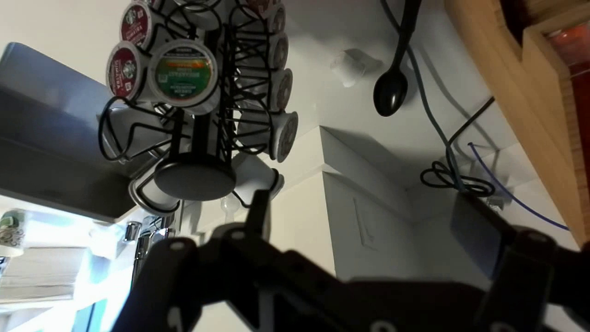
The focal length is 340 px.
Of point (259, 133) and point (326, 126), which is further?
point (326, 126)

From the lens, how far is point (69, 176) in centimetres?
103.3

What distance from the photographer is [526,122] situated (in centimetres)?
35.0

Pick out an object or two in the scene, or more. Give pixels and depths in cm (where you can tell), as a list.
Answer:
- black spoon [391,90]: 62.8 cm
- rack [202,176]

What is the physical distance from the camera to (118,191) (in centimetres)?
112.1

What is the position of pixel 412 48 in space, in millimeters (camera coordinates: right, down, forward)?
(204, -211, 602)

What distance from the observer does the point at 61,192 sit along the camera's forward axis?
997 mm

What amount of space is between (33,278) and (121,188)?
0.387 metres

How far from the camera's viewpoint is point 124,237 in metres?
1.045

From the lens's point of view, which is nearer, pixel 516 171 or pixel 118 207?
pixel 516 171

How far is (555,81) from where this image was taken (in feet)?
0.789

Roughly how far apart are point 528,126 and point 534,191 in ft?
2.010

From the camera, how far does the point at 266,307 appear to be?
0.098 m

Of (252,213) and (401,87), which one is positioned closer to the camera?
(252,213)

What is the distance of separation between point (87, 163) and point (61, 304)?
464 mm

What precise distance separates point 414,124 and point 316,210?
0.994 ft

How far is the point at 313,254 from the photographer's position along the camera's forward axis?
66.1cm

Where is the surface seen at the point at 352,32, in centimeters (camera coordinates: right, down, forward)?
(9.1, -22.2, 55.7)
